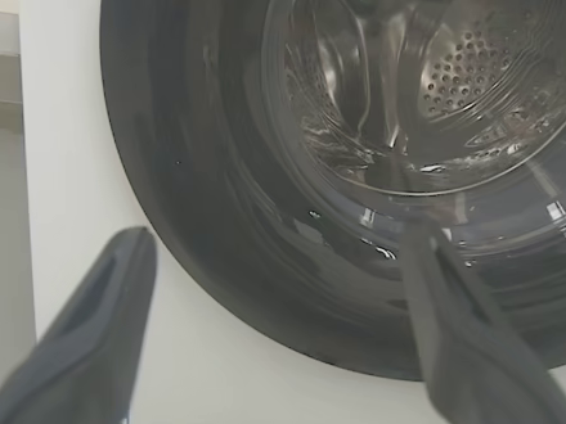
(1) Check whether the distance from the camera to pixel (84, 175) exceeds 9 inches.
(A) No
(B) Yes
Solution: B
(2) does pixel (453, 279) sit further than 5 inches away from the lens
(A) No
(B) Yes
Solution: A
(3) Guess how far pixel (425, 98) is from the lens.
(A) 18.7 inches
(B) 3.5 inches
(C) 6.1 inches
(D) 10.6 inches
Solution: A
